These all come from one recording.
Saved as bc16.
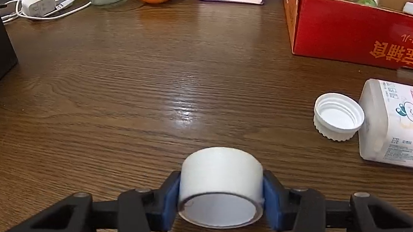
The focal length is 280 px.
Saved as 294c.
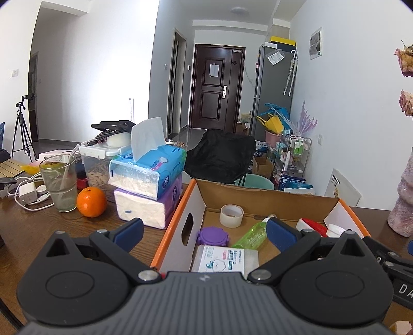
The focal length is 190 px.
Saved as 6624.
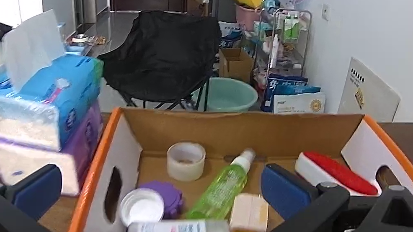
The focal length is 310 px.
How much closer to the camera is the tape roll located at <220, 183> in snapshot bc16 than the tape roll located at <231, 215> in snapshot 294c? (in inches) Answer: 10.4 inches
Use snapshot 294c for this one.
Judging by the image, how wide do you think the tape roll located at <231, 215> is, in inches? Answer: approx. 1.7 inches
